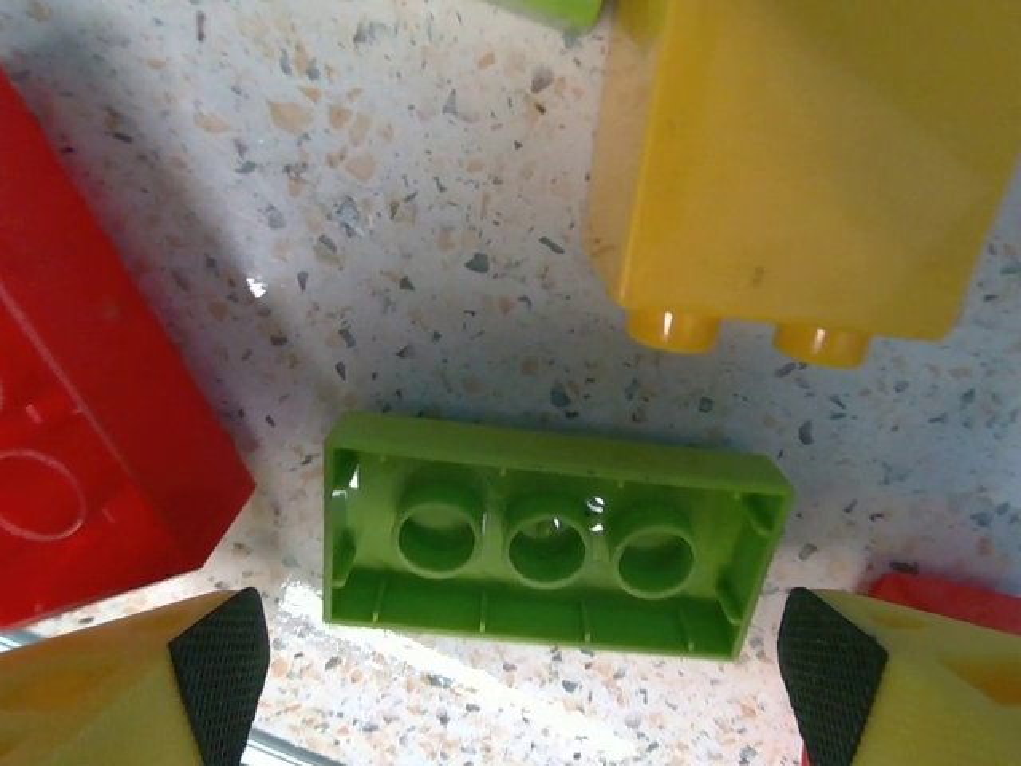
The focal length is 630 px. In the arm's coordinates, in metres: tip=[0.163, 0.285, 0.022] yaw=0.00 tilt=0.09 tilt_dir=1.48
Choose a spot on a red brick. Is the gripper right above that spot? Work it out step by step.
Red brick: pixel (80, 447)
Where the gripper would land: (522, 616)
Offset right in the picture ≈ -0.052 m
Offset up in the picture ≈ 0.034 m
Picture right, in the arm's axes = (cos(yaw), sin(yaw)) = (cos(0.00), sin(0.00)) = (1.000, 0.000)
Picture up, in the arm's axes = (-sin(yaw), cos(yaw)) = (0.000, 1.000)
Move = offset right × picture right + offset up × picture up = -0.052 × (1.000, 0.000) + 0.034 × (0.000, 1.000) = (-0.052, 0.034) m
New position = tip + move = (0.163, 0.285) + (-0.052, 0.034) = (0.111, 0.319) m
Distance to move = √((-0.052)² + 0.034²) = 0.062 m
Lined up (within 0.02 m)? 0.062 ≥ 0.02, so no
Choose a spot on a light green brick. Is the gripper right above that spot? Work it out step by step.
Light green brick: pixel (551, 551)
Where the gripper would land: (522, 616)
Offset right in the picture ≈ 0.004 m
Offset up in the picture ≈ 0.009 m
Picture right, in the arm's axes = (cos(yaw), sin(yaw)) = (cos(0.00), sin(0.00)) = (1.000, 0.000)
Picture up, in the arm's axes = (-sin(yaw), cos(yaw)) = (0.000, 1.000)
Move = offset right × picture right + offset up × picture up = 0.004 × (1.000, 0.000) + 0.009 × (0.000, 1.000) = (0.004, 0.009) m
New position = tip + move = (0.163, 0.285) + (0.004, 0.009) = (0.167, 0.294) m
Distance to move = √(0.004² + 0.009²) = 0.010 m
Lined up (within 0.02 m)? 0.010 < 0.02, so yes
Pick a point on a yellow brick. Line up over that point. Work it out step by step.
Yellow brick: pixel (798, 160)
Where the gripper would land: (522, 616)
Offset right in the picture ≈ 0.023 m
Offset up in the picture ≈ 0.065 m
Picture right, in the arm's axes = (cos(yaw), sin(yaw)) = (cos(0.00), sin(0.00)) = (1.000, 0.000)
Picture up, in the arm's axes = (-sin(yaw), cos(yaw)) = (0.000, 1.000)
Move = offset right × picture right + offset up × picture up = 0.023 × (1.000, 0.000) + 0.065 × (0.000, 1.000) = (0.023, 0.065) m
New position = tip + move = (0.163, 0.285) + (0.023, 0.065) = (0.186, 0.350) m
Distance to move = √(0.023² + 0.065²) = 0.069 m
Lined up already (within 0.02 m)? 0.069 ≥ 0.02, so no
